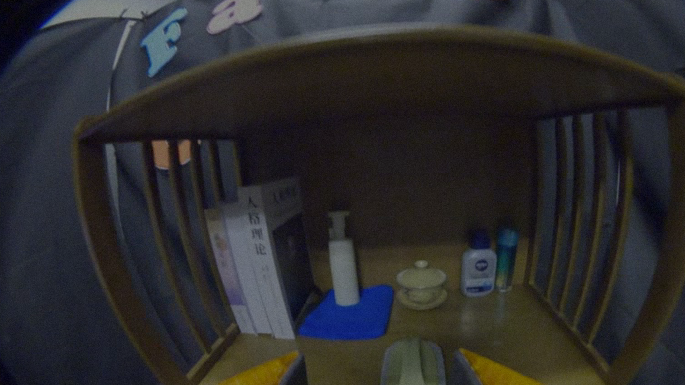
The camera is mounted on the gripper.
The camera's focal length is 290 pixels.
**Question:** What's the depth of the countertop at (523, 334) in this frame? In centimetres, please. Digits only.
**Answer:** 30.8

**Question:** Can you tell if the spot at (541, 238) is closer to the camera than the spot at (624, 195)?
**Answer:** no

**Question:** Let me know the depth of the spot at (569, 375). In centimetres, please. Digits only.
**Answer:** 19.4

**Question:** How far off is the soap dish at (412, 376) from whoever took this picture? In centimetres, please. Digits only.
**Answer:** 22.9

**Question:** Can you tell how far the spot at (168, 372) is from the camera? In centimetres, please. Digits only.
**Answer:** 23.2

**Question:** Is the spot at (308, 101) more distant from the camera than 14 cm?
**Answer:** yes

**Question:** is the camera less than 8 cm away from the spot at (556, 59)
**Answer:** no

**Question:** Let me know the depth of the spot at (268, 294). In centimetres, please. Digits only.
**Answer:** 38.6

